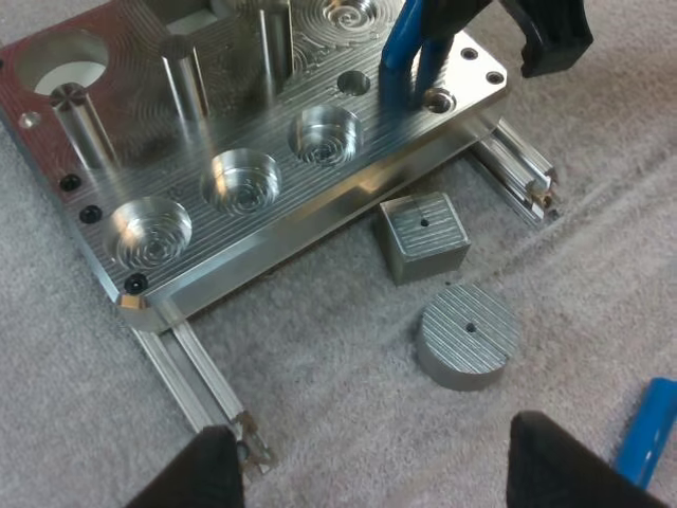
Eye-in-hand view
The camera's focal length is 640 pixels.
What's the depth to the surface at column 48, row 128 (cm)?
About 33.5 cm.
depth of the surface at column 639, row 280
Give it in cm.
About 37.3 cm.
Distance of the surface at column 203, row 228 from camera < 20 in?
Yes.
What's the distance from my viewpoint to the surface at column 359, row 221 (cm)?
About 38.4 cm.
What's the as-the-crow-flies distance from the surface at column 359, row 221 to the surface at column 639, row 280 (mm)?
About 165 mm.
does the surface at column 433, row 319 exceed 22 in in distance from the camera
No.
